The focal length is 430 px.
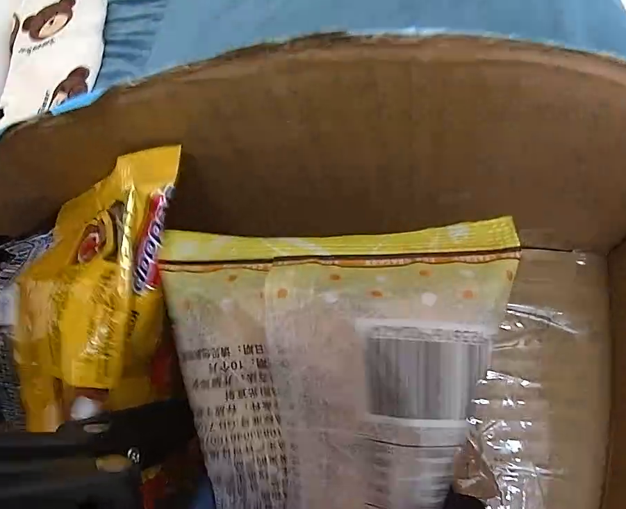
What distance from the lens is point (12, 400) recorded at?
0.391ft

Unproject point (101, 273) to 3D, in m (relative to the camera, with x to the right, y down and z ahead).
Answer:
(-0.056, 0.003, 0.106)

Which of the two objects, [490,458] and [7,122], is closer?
[490,458]

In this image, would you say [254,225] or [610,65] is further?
[254,225]

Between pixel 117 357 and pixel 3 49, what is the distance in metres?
1.374

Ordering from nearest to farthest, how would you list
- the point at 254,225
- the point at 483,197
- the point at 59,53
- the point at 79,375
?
the point at 79,375
the point at 483,197
the point at 254,225
the point at 59,53

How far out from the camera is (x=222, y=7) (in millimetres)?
870

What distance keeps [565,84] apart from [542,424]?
122mm

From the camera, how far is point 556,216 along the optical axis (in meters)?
0.130

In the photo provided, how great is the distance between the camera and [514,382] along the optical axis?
0.145m

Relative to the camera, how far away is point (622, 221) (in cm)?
12.3

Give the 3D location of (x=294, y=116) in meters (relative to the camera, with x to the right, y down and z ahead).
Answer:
(-0.004, -0.035, 0.104)

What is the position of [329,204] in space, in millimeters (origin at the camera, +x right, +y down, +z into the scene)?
(6, -17, 145)

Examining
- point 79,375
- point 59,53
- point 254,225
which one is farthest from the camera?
point 59,53

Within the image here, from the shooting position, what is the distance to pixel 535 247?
0.513 ft

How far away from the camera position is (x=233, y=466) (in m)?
0.092

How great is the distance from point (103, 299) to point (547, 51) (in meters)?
0.123

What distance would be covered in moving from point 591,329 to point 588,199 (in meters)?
0.059

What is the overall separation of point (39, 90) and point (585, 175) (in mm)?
1165

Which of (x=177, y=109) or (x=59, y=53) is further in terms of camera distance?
(x=59, y=53)

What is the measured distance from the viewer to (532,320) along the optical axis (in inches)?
5.96

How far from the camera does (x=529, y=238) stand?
15.0 cm

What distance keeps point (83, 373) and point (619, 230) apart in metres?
0.182
